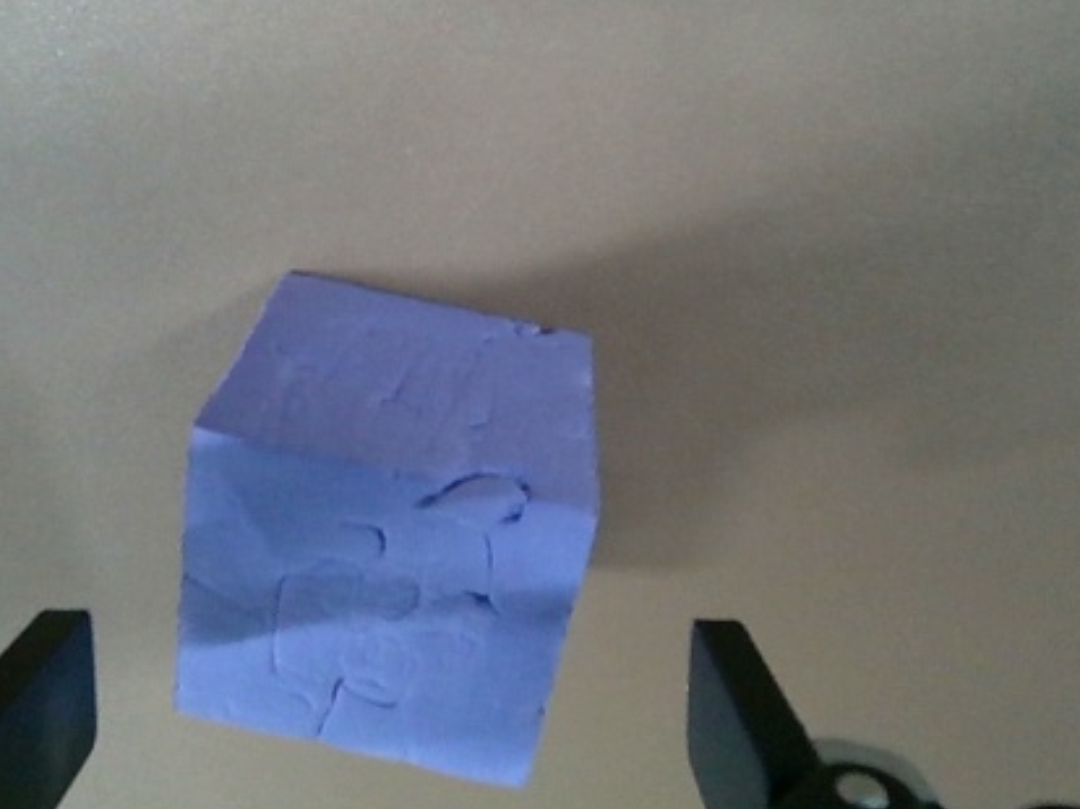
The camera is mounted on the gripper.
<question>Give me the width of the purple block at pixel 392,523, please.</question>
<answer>Roughly 0.060 meters.</answer>
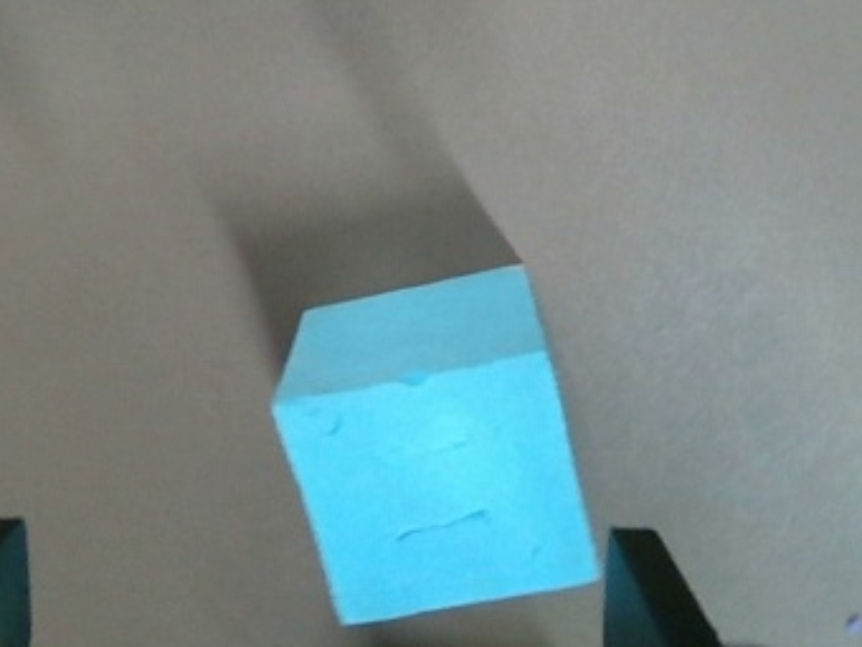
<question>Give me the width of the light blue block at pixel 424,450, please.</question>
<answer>Roughly 0.062 meters.</answer>
